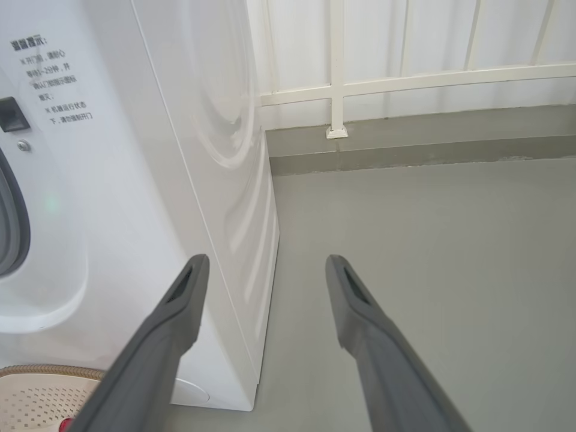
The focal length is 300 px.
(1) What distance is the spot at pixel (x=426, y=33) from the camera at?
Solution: 1055 mm
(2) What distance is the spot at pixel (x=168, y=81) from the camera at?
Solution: 220 mm
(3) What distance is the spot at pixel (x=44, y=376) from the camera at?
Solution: 381 mm
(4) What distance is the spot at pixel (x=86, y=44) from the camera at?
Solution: 148 mm
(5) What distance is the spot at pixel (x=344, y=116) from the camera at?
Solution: 1283 mm
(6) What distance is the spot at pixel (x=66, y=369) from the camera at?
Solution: 374 mm
